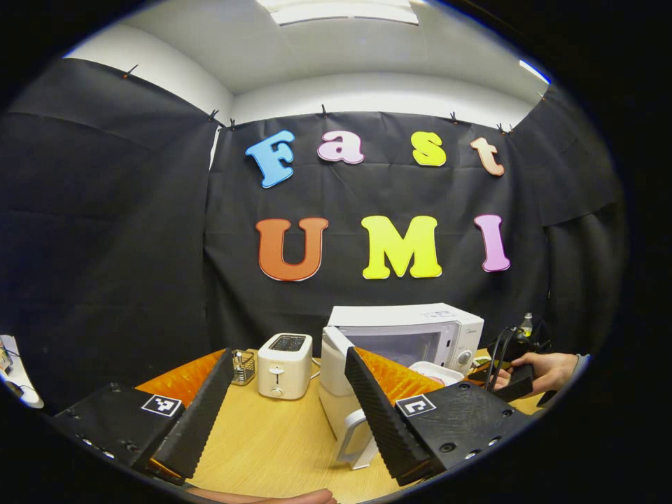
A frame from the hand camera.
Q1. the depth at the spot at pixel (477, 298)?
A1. Close to 81.9cm.

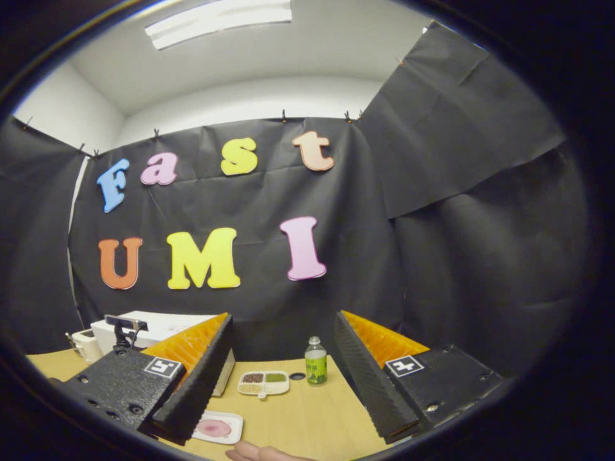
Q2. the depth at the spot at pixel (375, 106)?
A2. Close to 90.1cm.

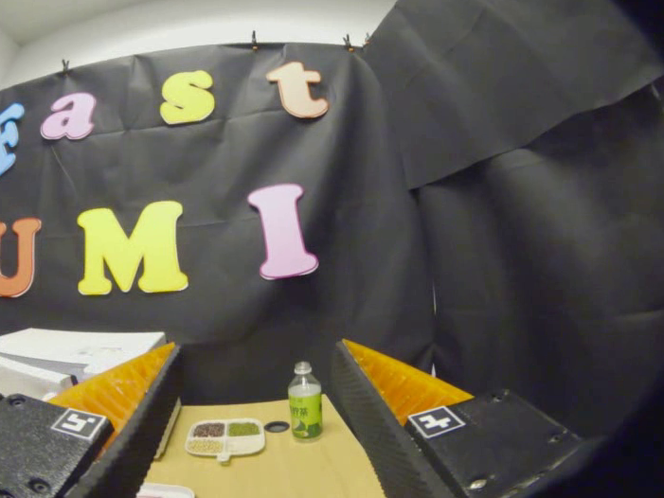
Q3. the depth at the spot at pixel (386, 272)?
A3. Close to 94.9cm.

